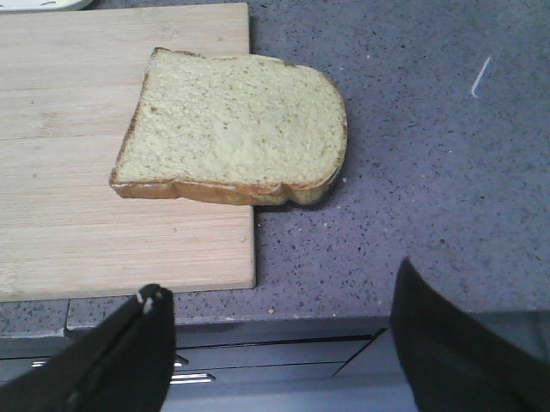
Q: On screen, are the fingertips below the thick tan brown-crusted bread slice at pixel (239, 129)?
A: yes
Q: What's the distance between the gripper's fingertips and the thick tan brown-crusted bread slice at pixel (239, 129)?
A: 0.18 meters
